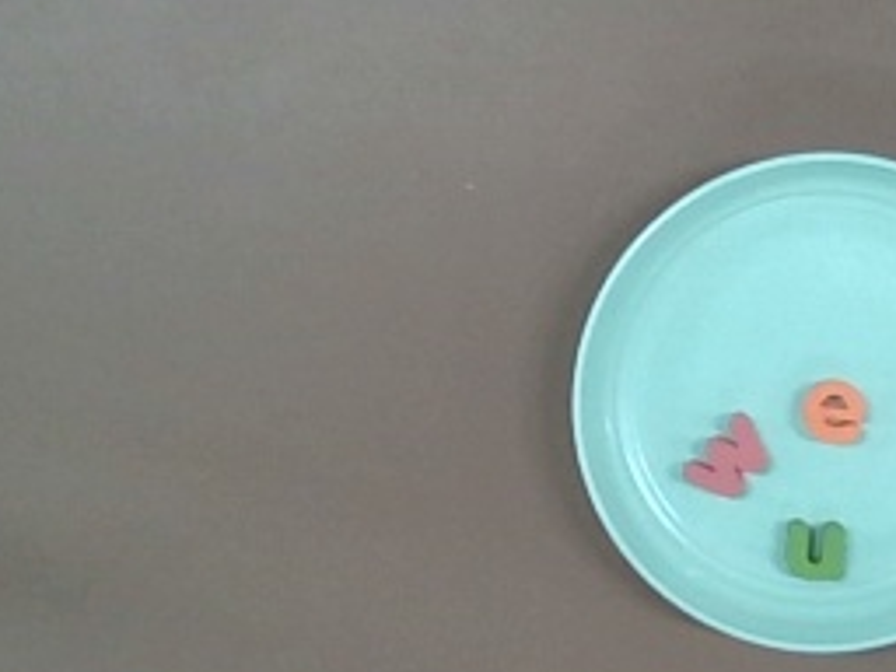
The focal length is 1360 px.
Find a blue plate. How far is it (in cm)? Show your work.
Pixel: (806, 267)
Endpoints: (827, 155), (827, 649)
Span in the image = 649 - 155 = 494 px
Real span: about 19.7 cm
Distance from the camera = focal length * real span / span in the image = 1360 * 19.7 / 494 = 54.2 cm
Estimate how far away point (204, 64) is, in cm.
55.3
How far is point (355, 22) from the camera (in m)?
0.55
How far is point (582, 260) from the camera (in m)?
0.56
